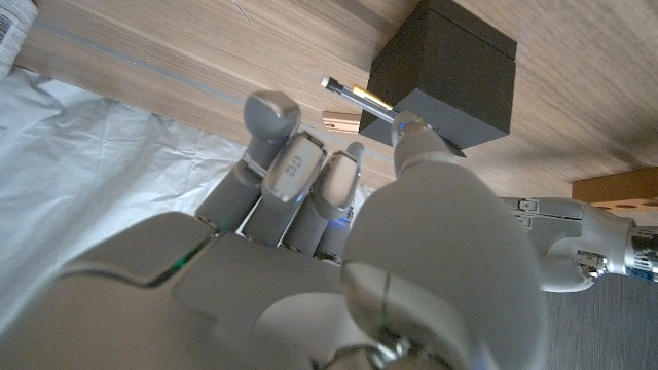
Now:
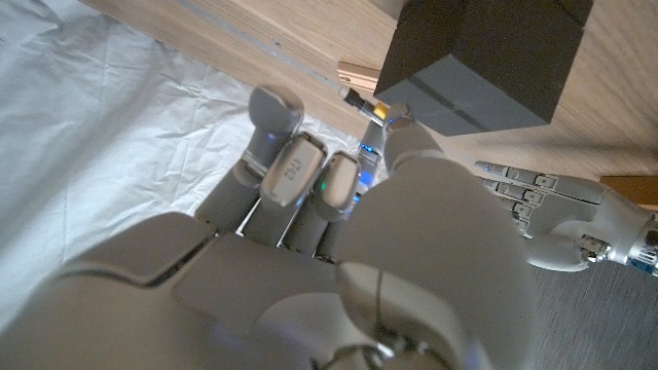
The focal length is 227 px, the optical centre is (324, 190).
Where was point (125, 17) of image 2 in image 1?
[125, 97]
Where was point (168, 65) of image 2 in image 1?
[163, 134]
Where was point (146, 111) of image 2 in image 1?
[141, 177]
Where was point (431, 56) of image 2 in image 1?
[402, 92]
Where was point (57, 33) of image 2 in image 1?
[58, 117]
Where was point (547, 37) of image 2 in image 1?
[489, 70]
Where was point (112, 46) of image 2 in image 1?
[111, 123]
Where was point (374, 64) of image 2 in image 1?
[355, 110]
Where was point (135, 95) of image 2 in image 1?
[131, 164]
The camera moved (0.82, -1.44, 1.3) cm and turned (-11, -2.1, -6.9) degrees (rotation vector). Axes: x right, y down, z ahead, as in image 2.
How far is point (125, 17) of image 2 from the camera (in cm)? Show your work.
Same point in image 1: (125, 97)
Lens distortion: small, but non-square pixels can throw off triangulation
Depth by eye ≈ 46.9 cm
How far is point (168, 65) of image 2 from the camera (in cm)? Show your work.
Same point in image 1: (163, 134)
Lens distortion: small, but non-square pixels can throw off triangulation
Depth by eye ≈ 54.0 cm
